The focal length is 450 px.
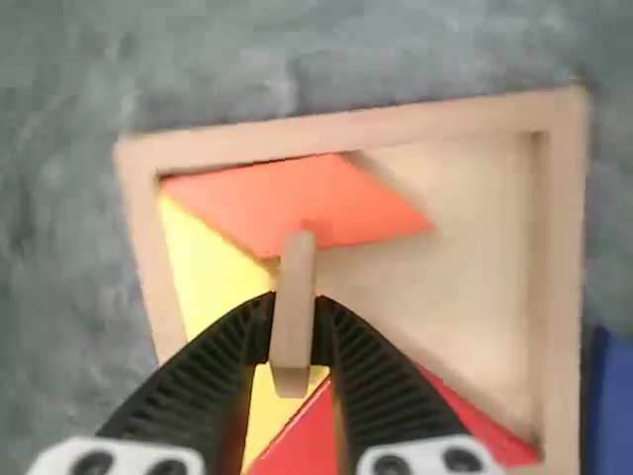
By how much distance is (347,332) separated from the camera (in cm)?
11.3

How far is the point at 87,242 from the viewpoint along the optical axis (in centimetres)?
14.4

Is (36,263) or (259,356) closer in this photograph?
(259,356)

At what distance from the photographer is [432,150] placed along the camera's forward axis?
13.5 cm

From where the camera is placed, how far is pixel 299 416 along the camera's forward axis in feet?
0.48

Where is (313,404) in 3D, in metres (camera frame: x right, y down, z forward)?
(0.000, 0.056, 0.147)

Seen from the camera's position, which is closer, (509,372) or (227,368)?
(227,368)

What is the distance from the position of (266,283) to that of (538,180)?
8.8cm

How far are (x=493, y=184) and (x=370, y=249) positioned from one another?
4.2cm

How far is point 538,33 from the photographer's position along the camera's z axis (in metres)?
0.12

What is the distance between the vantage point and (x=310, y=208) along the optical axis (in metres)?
0.14

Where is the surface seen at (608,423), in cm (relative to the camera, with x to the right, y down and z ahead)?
(9.8, 6.3, 14.7)

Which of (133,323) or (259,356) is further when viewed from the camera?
(133,323)

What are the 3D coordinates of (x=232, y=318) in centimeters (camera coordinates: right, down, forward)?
(-2.0, 2.2, 11.5)

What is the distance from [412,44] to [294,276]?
2.90 inches

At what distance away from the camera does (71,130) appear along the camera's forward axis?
0.14 metres

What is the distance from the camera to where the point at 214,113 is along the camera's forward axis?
0.455 ft

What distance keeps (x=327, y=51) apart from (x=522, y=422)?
13.6 cm

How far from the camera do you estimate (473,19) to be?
124 mm

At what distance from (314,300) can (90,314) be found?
0.265 feet

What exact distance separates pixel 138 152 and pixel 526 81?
11.5 centimetres
